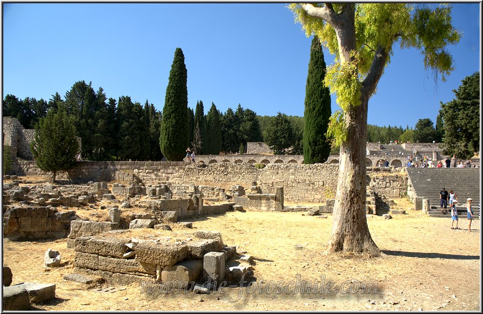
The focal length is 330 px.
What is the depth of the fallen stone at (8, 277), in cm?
479.3
